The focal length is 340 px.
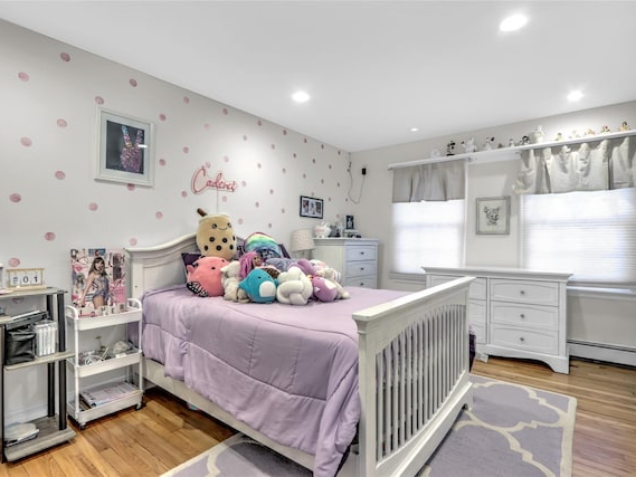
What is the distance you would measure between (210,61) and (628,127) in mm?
3666

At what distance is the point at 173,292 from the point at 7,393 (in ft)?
3.48

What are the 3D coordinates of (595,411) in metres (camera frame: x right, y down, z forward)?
(1.87, 1.17, 2.30)

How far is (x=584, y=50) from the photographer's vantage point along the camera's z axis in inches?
90.0

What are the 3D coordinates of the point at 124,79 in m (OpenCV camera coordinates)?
(-1.43, -1.18, 2.51)

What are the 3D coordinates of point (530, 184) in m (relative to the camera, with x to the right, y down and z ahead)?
(2.17, -0.55, 3.49)

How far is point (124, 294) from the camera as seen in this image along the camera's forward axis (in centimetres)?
238

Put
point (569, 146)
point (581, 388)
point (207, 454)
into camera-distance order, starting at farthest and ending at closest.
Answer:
point (569, 146) → point (581, 388) → point (207, 454)

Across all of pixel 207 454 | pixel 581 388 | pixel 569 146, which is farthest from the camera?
pixel 569 146

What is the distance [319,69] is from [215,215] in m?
1.40

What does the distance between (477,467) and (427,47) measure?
2.47m

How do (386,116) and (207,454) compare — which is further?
(386,116)

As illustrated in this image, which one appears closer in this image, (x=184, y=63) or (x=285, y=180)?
(x=184, y=63)

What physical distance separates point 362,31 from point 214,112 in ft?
5.21

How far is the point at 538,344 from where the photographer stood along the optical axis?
313cm

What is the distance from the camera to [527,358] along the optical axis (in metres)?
3.16

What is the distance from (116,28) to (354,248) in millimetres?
2954

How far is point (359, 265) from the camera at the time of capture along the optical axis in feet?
13.6

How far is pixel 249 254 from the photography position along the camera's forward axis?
8.42 ft

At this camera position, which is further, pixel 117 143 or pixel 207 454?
pixel 117 143

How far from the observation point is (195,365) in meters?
1.98

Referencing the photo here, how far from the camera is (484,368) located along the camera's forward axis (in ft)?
10.2

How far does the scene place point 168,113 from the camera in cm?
277
